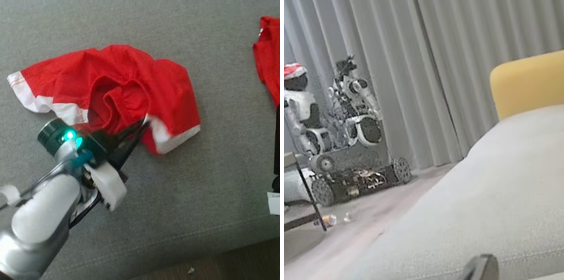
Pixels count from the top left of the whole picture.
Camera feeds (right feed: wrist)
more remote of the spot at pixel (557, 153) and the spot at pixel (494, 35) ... The spot at pixel (494, 35).
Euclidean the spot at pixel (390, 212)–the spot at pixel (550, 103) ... 1.2 m.
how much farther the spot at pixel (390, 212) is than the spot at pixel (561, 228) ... 2.1 m.
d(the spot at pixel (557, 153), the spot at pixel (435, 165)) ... 2.9 m.
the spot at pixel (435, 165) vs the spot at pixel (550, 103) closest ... The spot at pixel (550, 103).
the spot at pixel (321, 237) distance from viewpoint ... 2.6 m.
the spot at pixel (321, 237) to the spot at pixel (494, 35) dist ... 2.1 m.
